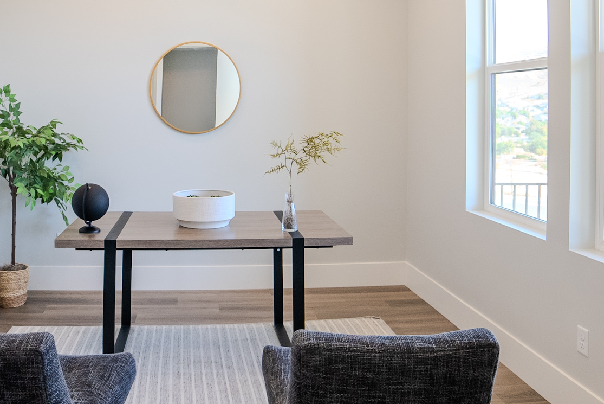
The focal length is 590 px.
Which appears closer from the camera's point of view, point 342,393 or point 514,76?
point 342,393

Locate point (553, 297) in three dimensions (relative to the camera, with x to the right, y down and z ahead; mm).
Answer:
(1078, 406, 2874)

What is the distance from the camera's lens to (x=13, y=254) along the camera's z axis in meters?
3.69

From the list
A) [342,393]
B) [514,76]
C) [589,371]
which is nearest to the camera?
[342,393]

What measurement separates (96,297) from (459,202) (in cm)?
243

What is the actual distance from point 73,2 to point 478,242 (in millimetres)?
3017

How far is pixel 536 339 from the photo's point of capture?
9.84 ft

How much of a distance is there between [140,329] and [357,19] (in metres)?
2.60

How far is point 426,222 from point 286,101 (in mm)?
1263

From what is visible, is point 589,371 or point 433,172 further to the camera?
point 433,172

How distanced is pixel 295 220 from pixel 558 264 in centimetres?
115

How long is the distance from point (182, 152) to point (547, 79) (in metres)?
2.35

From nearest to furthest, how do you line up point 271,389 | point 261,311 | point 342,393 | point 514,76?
point 342,393 → point 271,389 → point 514,76 → point 261,311

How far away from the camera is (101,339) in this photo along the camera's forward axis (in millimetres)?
3259

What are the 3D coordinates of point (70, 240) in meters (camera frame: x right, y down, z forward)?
(-1.03, 0.17, 2.54)

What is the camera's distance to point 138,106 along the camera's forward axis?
4047mm

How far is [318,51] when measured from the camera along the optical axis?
14.0 ft

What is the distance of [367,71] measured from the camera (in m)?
4.35

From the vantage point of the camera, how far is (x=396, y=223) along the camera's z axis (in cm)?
455

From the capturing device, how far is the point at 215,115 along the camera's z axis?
4.16 meters

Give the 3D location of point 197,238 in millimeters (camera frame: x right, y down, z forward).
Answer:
(-481, 164, 2692)

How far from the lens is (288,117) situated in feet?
14.0

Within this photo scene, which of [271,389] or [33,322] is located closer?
[271,389]
